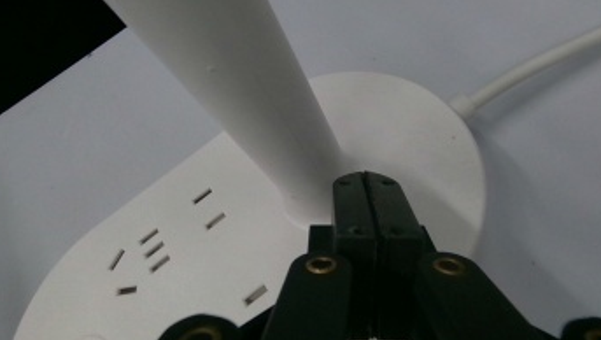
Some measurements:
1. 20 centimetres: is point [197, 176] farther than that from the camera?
no
